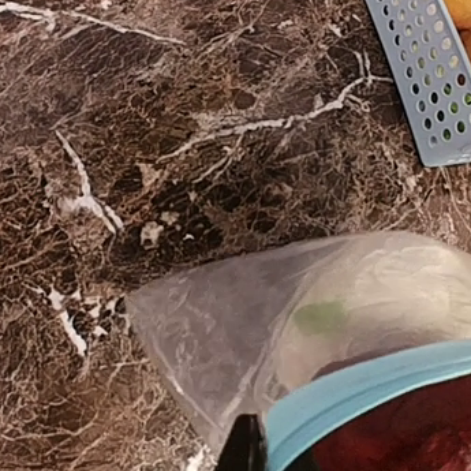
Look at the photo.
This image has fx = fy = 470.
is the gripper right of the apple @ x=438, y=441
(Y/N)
N
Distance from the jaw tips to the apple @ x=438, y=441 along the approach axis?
Estimated 1.3 centimetres.
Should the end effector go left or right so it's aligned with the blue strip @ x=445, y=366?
Right, I think.
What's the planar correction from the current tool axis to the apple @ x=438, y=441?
It's 5.1 centimetres to the right and 2.8 centimetres down.
